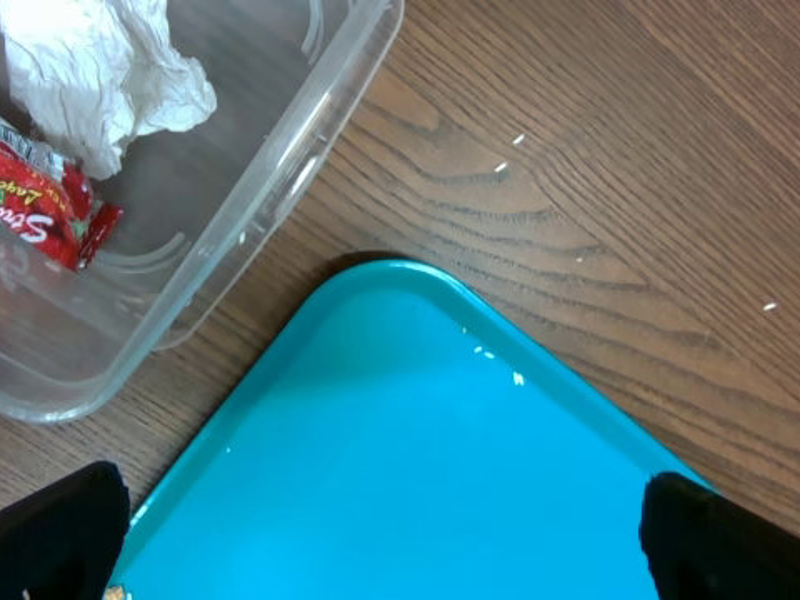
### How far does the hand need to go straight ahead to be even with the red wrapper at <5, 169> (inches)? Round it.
The red wrapper at <5, 169> is 5 in ahead.

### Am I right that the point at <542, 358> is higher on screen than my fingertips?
Yes.

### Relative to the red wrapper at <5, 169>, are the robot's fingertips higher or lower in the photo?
The robot's fingertips are lower in the photo.

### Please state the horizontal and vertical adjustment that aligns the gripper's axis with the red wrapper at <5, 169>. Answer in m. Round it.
To line the gripper up with the red wrapper at <5, 169> in its own frame, it should move 0.13 m left and 0.03 m up.

